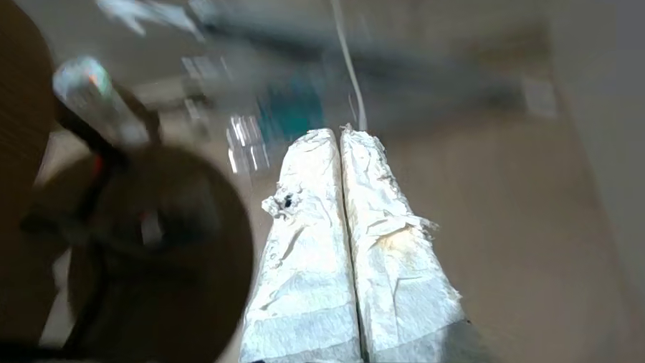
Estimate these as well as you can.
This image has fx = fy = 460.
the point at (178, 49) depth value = 30.1 in
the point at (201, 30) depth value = 25.0 in
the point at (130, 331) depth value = 30.5 in
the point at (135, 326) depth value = 30.6 in
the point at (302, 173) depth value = 3.5 in
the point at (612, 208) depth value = 29.1 in
